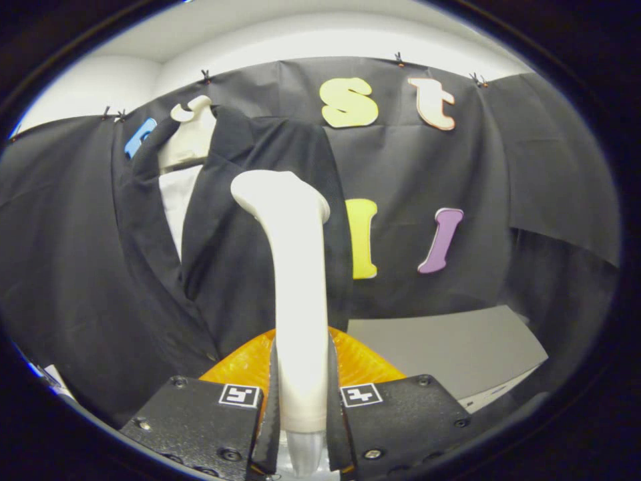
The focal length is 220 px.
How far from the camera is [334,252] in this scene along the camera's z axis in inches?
11.19

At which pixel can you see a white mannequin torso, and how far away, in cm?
(186, 144), 26.6 cm

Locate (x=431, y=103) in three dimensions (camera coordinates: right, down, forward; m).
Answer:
(0.394, -0.549, 0.536)

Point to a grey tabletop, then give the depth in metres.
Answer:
(447, 347), 0.371 metres

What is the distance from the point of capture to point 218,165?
0.819ft

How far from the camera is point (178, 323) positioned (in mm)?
302

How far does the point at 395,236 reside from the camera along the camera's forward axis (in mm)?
696

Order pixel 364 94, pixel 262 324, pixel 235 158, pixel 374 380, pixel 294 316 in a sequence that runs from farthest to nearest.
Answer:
pixel 364 94 → pixel 262 324 → pixel 235 158 → pixel 294 316 → pixel 374 380

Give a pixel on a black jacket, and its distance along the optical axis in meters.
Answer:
(246, 220), 0.268 meters

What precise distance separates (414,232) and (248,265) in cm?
59.4

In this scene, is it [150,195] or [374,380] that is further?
[150,195]

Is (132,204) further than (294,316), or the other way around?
(132,204)

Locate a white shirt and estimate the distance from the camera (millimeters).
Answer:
(177, 200), 265 millimeters

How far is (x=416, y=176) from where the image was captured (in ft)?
2.079

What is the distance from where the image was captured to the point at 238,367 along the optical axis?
0.269 ft

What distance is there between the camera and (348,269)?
313mm

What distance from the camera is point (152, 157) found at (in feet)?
0.816

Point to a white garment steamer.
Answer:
[297,267]

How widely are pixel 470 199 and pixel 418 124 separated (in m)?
0.358

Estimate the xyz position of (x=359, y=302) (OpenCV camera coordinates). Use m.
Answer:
(0.146, 0.257, 0.764)

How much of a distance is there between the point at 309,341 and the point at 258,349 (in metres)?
0.029

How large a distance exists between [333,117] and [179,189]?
551 millimetres
